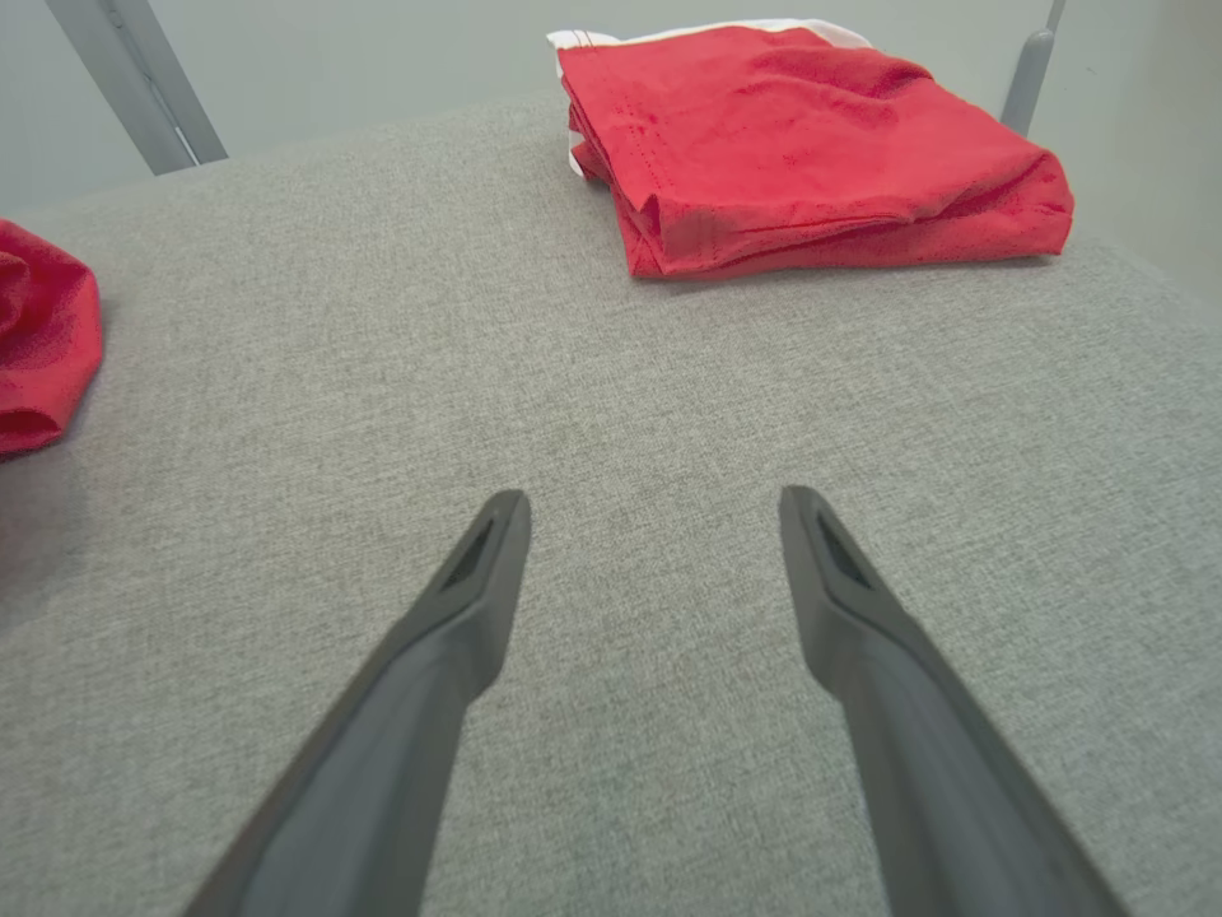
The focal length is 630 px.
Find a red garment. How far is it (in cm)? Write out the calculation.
Pixel: (787, 154)
Edges: (577, 161), (1013, 133)
Apparent size = √((1013 − 577)² + (161 − 133)²) = 437 px
Real size ≈ 17.1 cm
Distance = focal length × real size ÷ apparent size = 630 × 17.1 ÷ 437 = 24.7 cm
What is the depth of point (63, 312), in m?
0.207
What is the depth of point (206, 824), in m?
0.127
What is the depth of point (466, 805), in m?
0.128
